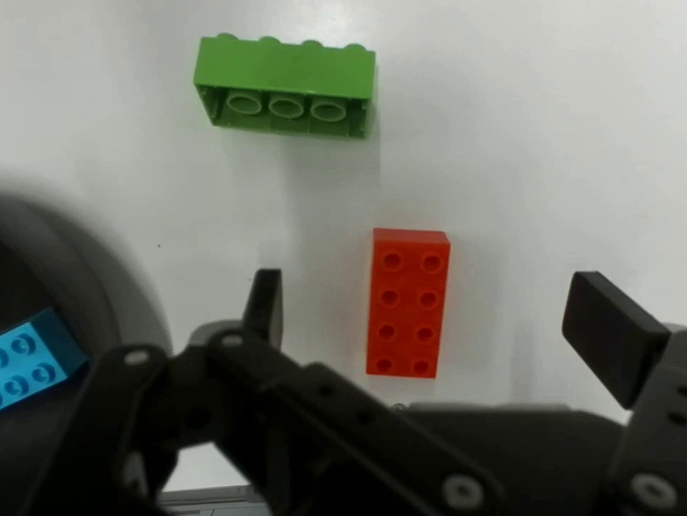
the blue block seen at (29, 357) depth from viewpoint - 22.6 cm.
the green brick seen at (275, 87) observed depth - 18.2 cm.
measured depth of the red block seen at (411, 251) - 20.9 cm.
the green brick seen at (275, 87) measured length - 6.2 cm.
